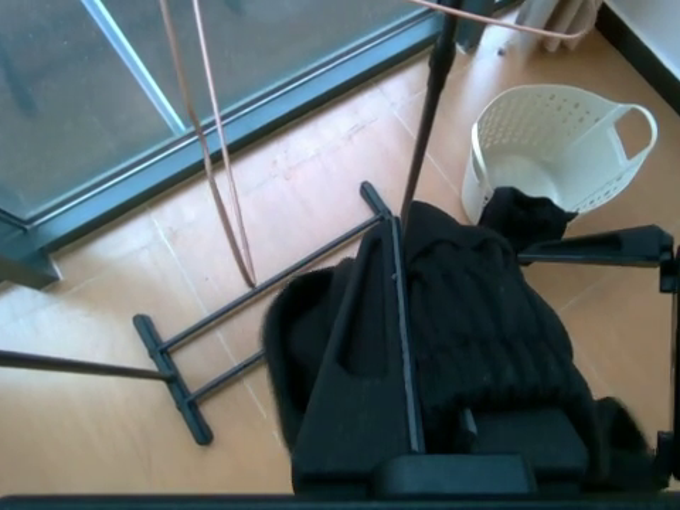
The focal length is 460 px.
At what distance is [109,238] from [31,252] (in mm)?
181

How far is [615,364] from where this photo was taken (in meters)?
1.208

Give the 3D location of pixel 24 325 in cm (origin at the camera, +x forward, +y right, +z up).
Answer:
(125.9, -80.7, -18.1)

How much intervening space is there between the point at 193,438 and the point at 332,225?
0.658 metres

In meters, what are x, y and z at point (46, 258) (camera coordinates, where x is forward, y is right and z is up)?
(1.304, -0.781, -0.009)

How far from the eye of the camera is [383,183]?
1350 mm

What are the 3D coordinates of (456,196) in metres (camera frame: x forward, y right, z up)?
(1.353, 0.348, 0.175)

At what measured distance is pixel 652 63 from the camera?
4.491 feet

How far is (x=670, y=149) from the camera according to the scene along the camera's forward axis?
1.406m

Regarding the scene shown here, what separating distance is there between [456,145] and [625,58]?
66.7 cm

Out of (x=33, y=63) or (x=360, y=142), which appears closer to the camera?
(x=33, y=63)

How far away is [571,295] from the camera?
130.9 centimetres

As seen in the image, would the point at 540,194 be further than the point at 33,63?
Yes

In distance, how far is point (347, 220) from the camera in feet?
4.344

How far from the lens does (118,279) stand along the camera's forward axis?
4.172ft

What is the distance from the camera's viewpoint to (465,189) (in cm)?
125.9

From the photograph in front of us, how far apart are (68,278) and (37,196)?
22.3 centimetres

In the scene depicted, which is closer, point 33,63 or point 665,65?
point 33,63

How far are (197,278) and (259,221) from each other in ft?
0.736

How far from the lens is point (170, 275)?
127.8 centimetres

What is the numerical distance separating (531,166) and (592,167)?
0.188m
